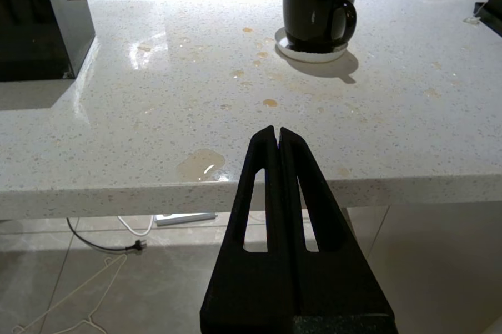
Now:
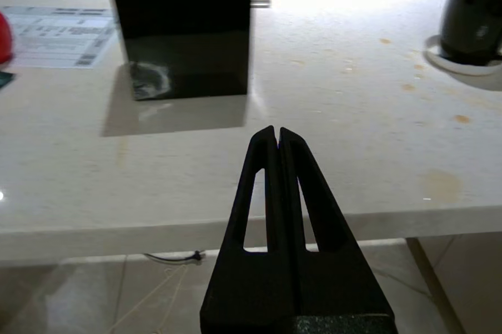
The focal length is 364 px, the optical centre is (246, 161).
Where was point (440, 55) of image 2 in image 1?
[286, 43]
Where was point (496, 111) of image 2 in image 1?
[309, 96]
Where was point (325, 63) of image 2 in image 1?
[171, 50]
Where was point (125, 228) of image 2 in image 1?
out of view
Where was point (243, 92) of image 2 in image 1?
[69, 76]
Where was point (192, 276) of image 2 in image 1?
[131, 266]
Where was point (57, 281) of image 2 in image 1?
out of view
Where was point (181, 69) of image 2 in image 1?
out of view
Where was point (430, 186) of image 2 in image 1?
[191, 164]
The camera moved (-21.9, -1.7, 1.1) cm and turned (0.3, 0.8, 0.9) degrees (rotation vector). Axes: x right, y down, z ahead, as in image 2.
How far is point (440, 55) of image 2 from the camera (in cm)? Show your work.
Same point in image 1: (286, 43)
Lens distortion: small
Corrected for the turn = (286, 43) rotated by (-0.3, -0.8, -0.9) degrees = (279, 45)
Shift in x = 279 - 440 = -161 px
Pixels from centre = 279 - 246 = 33 px
Depth = (focal length * move right - pixels from centre * move ahead) / shift = (364 * (-21.9) - 33 * 1.1) / (-161) = (-7971.6 - 36.3) / (-161) = -8007.9 / (-161) = 49.7 cm
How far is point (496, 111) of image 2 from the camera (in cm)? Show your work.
Same point in image 1: (309, 96)
Lens distortion: small
Corrected for the turn = (309, 96) rotated by (-0.3, -0.8, -0.9) degrees = (303, 97)
Shift in x = 303 - 496 = -193 px
Pixels from centre = 303 - 246 = 57 px
Depth = (focal length * move right - pixels from centre * move ahead) / shift = (364 * (-21.9) - 57 * 1.1) / (-193) = (-7971.6 - 62.7) / (-193) = -8034.3 / (-193) = 41.6 cm
